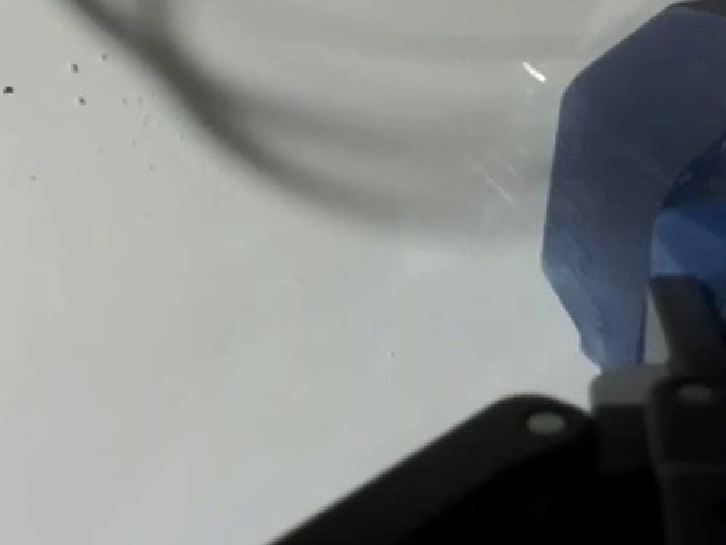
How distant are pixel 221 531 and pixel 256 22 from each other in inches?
5.22

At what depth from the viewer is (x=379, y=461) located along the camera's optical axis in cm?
28.6

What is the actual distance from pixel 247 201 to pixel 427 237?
0.044m

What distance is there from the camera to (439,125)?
0.802 feet

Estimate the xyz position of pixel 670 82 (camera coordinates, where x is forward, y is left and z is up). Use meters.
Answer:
(0.246, -0.073, 0.046)

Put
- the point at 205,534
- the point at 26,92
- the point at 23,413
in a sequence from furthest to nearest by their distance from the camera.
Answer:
the point at 205,534
the point at 23,413
the point at 26,92

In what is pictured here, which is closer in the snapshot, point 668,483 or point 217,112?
point 668,483

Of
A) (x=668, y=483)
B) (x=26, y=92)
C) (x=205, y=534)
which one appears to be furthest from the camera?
(x=205, y=534)

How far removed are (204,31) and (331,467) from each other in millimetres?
119

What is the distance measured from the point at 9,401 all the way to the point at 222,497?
0.058 m

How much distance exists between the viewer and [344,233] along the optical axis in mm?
252

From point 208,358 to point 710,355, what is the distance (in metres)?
0.148

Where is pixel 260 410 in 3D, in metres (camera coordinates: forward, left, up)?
(0.269, 0.024, -0.034)

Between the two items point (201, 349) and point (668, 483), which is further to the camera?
point (201, 349)

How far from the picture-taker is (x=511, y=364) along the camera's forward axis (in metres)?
0.283

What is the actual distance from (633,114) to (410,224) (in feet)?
0.196

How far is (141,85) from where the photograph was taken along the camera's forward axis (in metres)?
0.225

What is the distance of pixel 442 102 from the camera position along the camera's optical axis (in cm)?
24.2

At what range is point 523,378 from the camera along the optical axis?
0.287 meters

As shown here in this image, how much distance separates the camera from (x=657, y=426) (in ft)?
0.388

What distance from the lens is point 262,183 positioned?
0.790ft

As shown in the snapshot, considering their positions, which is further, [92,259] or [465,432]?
[92,259]

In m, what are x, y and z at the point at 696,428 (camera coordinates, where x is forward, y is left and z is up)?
(0.117, -0.037, -0.018)
